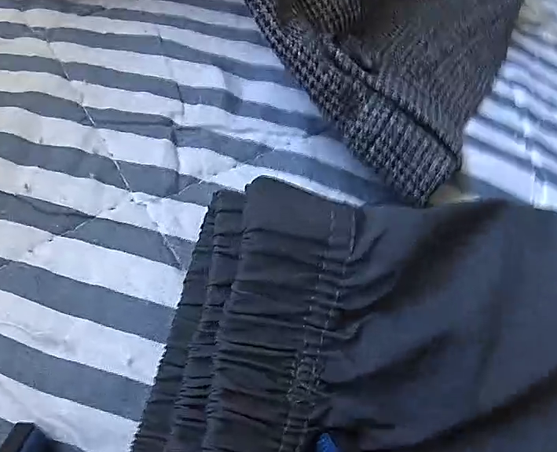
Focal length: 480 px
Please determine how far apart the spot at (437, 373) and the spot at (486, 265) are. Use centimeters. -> 3.5 cm
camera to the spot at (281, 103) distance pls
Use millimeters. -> 178 mm
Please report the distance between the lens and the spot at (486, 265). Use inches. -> 5.1 in
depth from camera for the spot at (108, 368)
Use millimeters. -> 117 mm
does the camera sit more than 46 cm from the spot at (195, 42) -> no
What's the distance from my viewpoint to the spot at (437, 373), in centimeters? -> 11.6 cm
